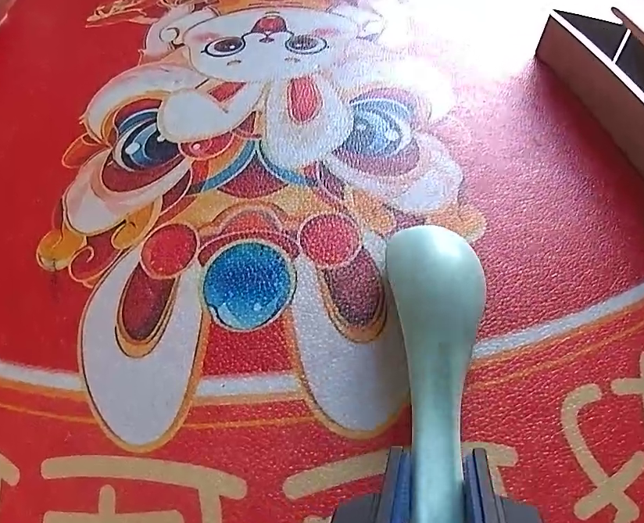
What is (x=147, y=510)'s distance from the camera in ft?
0.416

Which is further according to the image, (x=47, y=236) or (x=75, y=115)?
(x=75, y=115)

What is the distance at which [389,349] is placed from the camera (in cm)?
16.1

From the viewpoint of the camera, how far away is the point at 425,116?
248mm

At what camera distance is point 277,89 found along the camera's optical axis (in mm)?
260

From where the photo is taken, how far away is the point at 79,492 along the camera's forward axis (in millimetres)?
129

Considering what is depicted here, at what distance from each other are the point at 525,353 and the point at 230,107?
0.630ft

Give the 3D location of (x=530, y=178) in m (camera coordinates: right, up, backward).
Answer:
(0.100, 0.044, -0.221)

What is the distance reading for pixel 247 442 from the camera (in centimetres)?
14.1

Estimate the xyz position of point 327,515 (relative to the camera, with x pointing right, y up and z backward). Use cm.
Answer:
(-0.1, -7.3, -12.7)

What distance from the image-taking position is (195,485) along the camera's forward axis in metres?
0.132

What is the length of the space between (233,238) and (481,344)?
0.341 ft

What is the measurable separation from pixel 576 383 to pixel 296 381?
0.328 ft

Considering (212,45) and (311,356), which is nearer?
(311,356)

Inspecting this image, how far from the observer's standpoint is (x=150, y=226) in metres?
0.196

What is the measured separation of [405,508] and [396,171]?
15.9 cm

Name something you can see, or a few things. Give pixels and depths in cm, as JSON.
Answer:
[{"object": "tray", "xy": [642, 130], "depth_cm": 22.1}, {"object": "pale green spoon", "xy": [439, 318], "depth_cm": 13.9}]

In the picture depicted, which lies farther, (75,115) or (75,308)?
(75,115)
